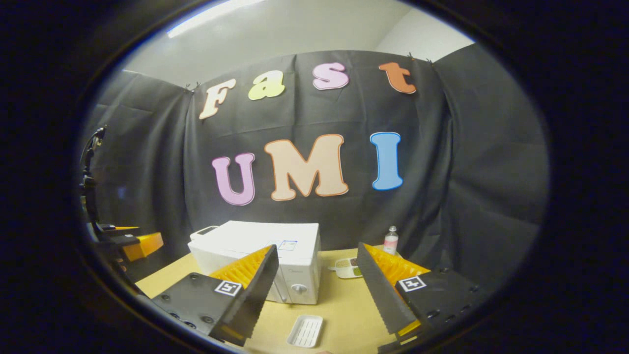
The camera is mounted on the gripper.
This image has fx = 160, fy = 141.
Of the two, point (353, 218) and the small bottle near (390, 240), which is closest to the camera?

The small bottle near (390, 240) is in front.

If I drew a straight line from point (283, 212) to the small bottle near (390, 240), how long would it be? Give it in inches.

I'd say 20.2 in.

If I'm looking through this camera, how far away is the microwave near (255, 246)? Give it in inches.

It's about 16.1 in away.

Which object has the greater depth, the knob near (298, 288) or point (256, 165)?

It would be point (256, 165).

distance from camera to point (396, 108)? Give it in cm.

The depth is 63.7 cm.

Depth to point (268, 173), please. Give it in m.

It's roughly 0.719 m from the lens.

